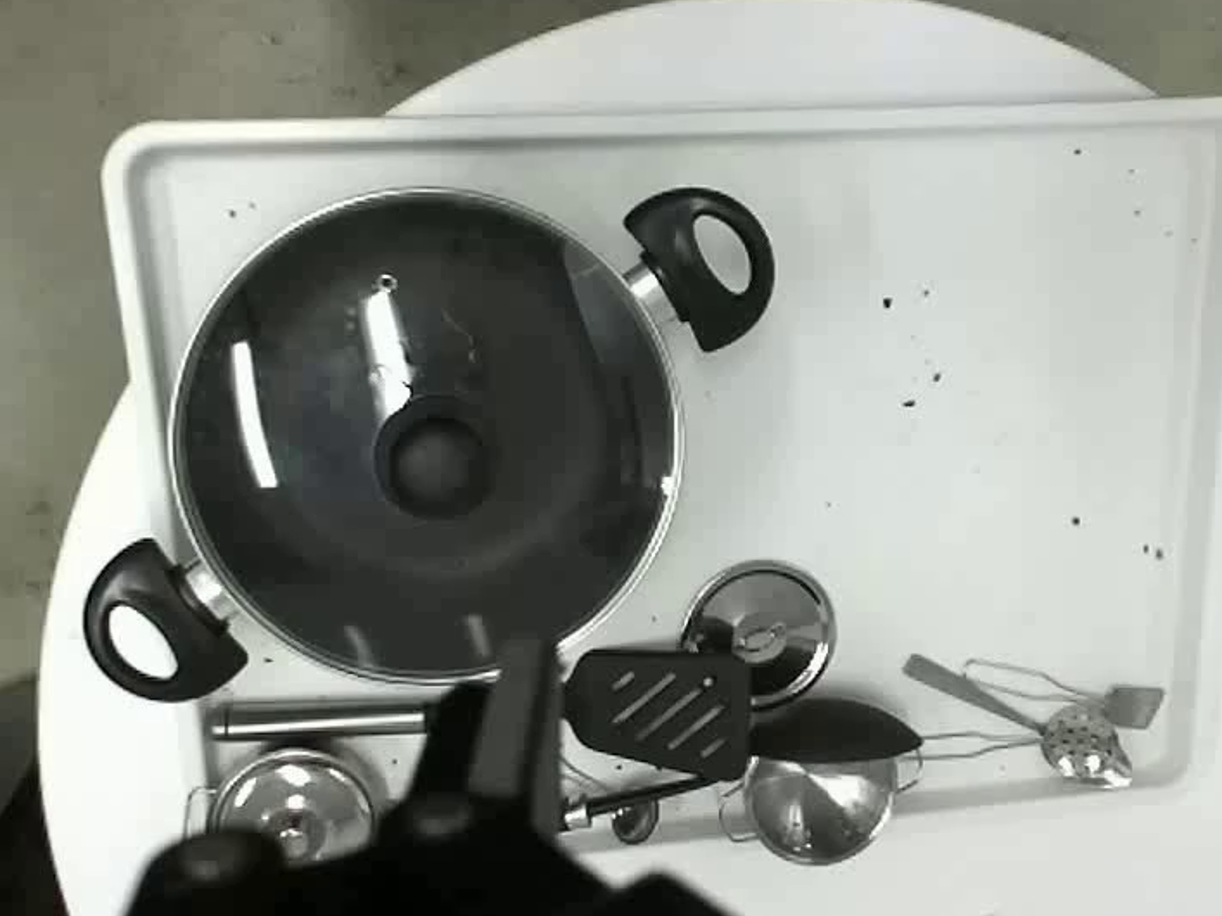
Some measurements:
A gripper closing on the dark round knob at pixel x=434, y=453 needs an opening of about 2.1 inches.
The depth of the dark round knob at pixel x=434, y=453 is 26.6 inches.
